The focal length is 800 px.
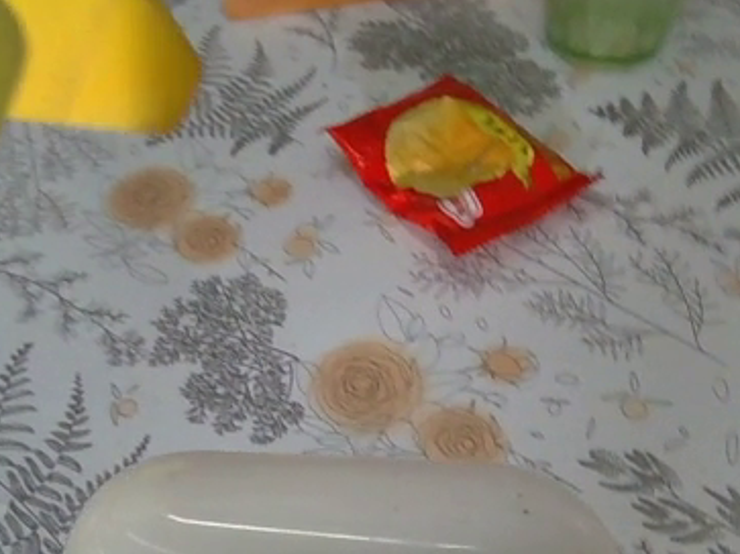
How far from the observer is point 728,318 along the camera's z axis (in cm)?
31.8

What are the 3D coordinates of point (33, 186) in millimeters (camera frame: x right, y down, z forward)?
(-163, -44, 382)

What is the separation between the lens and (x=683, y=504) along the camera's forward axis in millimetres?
266

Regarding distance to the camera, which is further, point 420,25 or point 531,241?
point 420,25

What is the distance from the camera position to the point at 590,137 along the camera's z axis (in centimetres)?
39.1

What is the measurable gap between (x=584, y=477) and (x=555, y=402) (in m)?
0.031

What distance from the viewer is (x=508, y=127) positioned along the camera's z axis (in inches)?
14.46

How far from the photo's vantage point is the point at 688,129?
39.3 cm

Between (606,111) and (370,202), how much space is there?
0.427 ft

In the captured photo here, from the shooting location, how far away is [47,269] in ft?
1.133

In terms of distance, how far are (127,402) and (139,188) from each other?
121 mm

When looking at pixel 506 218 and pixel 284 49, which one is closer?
pixel 506 218

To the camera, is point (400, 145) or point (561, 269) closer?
point (561, 269)

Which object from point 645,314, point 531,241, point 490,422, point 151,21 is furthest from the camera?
point 531,241

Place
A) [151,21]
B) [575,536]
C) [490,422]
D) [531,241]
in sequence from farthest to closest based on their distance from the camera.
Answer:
[531,241] > [490,422] > [151,21] > [575,536]

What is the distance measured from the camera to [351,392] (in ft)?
0.983

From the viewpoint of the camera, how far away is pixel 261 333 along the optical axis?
31.9 centimetres

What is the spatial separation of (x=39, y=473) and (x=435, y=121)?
22.6 centimetres

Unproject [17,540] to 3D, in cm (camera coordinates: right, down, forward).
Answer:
(-12.2, 9.1, 26.2)

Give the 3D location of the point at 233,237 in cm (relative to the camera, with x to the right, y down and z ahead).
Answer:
(-6.1, -1.7, 35.5)

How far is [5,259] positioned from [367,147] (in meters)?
0.171

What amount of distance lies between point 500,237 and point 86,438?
0.181m

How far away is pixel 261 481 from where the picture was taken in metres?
0.078
